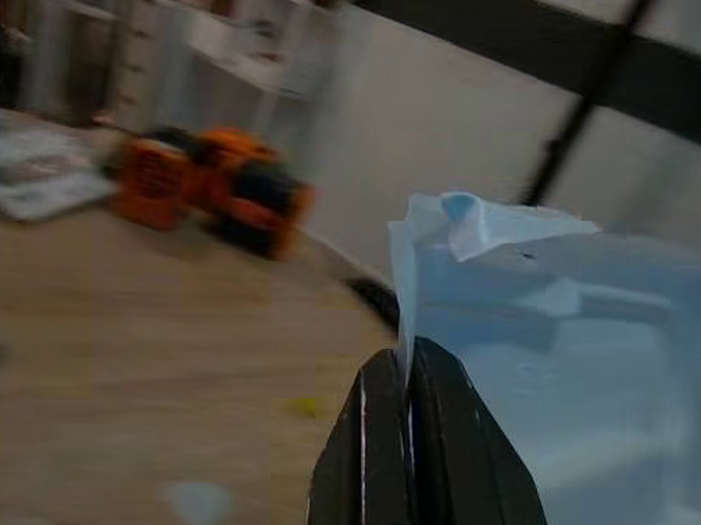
pixel <20, 352> vs pixel <411, 478> farther:
Pixel <20, 352>.
pixel <478, 477> vs pixel <580, 421> farther:
Pixel <580, 421>.
pixel <79, 421> vs pixel <525, 352> farther:
Pixel <79, 421>.
pixel <630, 350> camera range:
16.3 cm.
